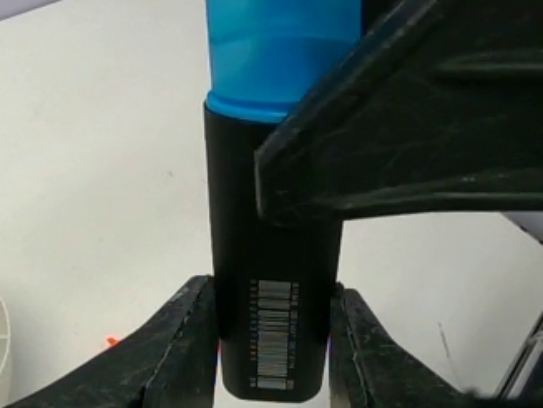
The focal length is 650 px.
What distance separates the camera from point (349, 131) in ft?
0.338

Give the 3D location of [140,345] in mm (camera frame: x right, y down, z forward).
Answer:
(-21, 22, 103)

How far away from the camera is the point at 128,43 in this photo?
831 millimetres

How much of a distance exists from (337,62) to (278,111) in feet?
0.044

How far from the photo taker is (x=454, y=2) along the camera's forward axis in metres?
0.097

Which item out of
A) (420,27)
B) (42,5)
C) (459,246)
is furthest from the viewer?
(42,5)

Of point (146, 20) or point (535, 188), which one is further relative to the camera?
point (146, 20)

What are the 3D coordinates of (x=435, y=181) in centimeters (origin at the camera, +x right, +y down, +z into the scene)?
(2.8, -0.4, 10.8)

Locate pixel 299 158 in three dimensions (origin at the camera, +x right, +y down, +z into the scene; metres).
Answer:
(0.005, -0.007, 0.104)

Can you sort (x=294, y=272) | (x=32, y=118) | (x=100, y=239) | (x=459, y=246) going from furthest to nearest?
(x=459, y=246) → (x=32, y=118) → (x=100, y=239) → (x=294, y=272)

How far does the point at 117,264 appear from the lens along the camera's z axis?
0.614 m

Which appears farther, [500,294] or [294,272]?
[500,294]

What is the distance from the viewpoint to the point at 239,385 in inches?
3.46

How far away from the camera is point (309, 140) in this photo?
4.06 inches

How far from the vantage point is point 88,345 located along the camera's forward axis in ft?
1.813

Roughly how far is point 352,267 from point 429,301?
0.296 ft

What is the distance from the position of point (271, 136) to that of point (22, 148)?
0.621 m

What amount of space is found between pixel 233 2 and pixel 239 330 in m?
0.055

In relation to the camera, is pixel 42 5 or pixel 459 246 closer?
pixel 459 246

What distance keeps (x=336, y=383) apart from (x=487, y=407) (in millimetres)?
54

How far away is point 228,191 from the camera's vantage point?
0.402ft

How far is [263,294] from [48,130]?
61.9 centimetres

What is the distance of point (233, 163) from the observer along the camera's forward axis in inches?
4.70
